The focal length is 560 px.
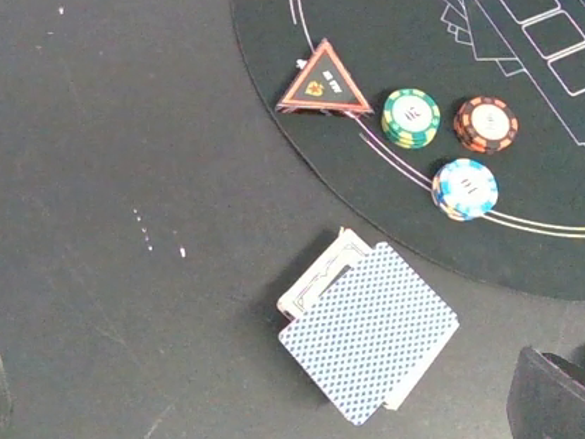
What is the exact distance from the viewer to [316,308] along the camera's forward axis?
315 millimetres

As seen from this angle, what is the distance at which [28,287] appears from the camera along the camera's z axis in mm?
329

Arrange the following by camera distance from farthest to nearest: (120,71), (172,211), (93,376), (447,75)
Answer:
(447,75) > (120,71) > (172,211) > (93,376)

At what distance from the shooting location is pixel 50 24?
1.261 feet

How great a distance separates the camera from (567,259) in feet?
1.272

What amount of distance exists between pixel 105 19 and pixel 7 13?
7.0 cm

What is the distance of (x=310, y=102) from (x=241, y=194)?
0.264 ft

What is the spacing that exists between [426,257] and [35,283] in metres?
0.248

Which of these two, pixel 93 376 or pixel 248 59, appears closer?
pixel 93 376

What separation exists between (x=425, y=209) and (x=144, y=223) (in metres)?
0.187

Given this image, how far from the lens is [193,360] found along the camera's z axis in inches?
13.06

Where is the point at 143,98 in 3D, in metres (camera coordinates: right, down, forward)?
(-0.105, -0.085, 0.378)

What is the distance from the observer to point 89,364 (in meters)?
0.322

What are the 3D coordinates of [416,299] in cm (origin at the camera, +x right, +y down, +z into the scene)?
(7.1, 4.6, 32.6)

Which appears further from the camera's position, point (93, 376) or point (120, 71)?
point (120, 71)

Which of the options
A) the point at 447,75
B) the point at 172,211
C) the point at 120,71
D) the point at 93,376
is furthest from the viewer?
the point at 447,75

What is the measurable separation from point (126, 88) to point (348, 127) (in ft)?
0.523

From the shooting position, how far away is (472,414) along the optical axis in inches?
13.71

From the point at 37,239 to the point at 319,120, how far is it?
8.03 inches

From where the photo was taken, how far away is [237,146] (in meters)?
0.378

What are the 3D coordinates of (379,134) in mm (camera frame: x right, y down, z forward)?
(61, -60, 395)

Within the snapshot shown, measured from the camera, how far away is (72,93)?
37.1 cm

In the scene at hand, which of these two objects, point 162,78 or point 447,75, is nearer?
point 162,78
